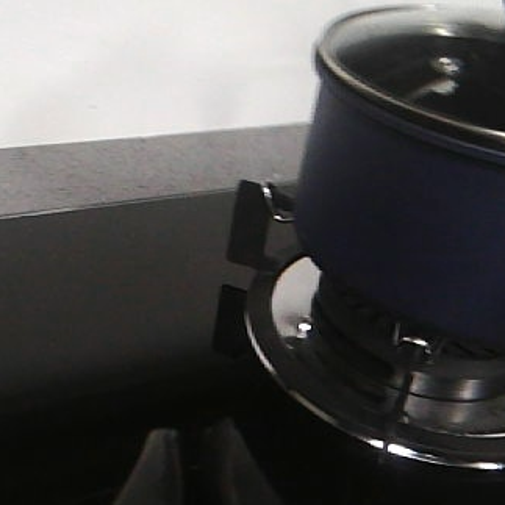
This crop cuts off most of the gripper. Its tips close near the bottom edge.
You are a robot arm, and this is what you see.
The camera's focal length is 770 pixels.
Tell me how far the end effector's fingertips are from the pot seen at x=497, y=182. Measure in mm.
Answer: 179 millimetres
